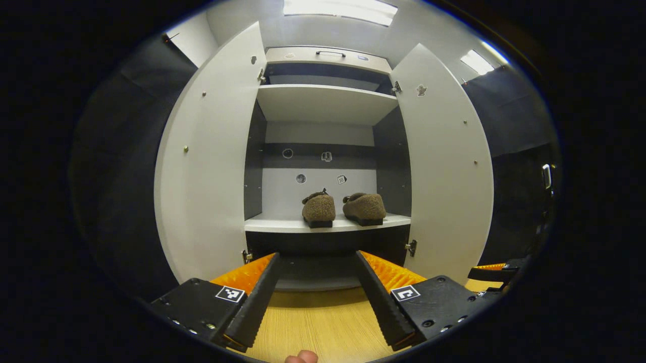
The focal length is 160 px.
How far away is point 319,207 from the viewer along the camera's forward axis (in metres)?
0.345

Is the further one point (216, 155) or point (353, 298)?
point (353, 298)

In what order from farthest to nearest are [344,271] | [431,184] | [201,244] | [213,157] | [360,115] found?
[360,115], [344,271], [431,184], [213,157], [201,244]

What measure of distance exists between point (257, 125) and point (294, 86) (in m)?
0.204

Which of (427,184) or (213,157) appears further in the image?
(427,184)

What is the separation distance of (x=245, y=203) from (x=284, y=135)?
0.385 m

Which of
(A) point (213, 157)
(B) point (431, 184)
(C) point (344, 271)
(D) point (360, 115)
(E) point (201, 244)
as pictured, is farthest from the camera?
(D) point (360, 115)

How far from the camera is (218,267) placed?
0.631ft

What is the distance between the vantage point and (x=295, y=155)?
2.160 ft

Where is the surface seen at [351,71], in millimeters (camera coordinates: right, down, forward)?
(112, -478, 460)

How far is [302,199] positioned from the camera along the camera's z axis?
662 millimetres

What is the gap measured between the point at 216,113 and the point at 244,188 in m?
0.259

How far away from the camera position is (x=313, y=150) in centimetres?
66.6

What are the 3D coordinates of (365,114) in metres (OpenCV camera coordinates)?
(0.171, -0.311, 0.569)

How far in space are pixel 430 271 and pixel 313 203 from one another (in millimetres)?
359

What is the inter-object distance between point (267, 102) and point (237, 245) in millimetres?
514

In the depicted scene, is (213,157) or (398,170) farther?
(398,170)

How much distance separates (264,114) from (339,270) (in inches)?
27.73

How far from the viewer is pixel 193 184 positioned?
16.2 centimetres

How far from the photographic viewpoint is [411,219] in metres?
0.394

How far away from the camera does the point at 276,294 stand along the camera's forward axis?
0.379 meters

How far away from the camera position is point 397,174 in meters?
0.502

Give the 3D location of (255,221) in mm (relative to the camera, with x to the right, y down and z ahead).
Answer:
(-191, 121, 427)
